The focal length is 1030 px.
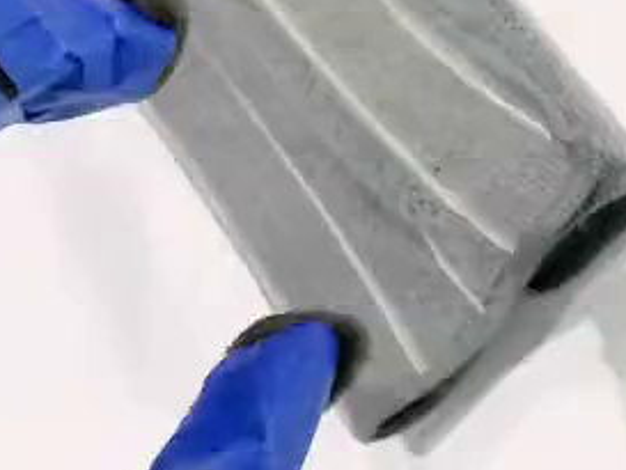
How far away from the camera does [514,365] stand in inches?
8.61

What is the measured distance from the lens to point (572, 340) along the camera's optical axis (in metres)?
0.210

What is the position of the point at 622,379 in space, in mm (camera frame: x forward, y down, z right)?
(202, 29, 62)

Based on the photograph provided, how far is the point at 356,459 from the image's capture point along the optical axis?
0.244m

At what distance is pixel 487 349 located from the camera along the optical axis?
0.732 ft

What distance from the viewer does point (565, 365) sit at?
0.692ft

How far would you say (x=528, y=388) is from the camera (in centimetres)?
21.6

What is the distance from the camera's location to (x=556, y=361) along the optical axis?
21.2cm

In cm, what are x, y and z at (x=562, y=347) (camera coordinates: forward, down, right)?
(21.2, 2.3, 5.2)

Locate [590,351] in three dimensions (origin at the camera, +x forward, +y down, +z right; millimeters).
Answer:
(207, 24, 56)

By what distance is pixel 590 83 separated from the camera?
0.210 metres

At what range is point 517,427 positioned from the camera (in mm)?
217
